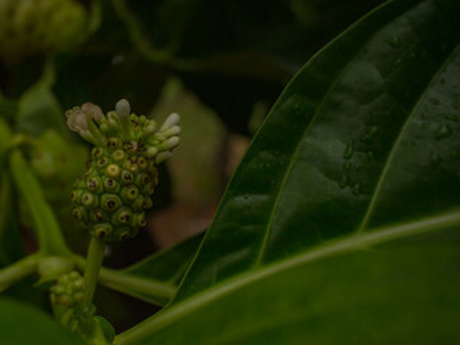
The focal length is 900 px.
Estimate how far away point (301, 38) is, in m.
0.378
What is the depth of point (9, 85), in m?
0.428
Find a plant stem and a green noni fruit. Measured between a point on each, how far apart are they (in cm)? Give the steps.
Plant stem: at (17, 161), depth ≈ 32.3 cm
Green noni fruit: at (120, 167), depth ≈ 22.1 cm
Gap in the image plane ≈ 3.7 cm
Depth gap = 32.3 - 22.1 = 10.2 cm
Straight-line distance = sqrt(gap in the image plane^2 + depth gap^2) = sqrt(3.7^2 + 10.2^2) = 10.9 cm
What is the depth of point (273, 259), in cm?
23.4
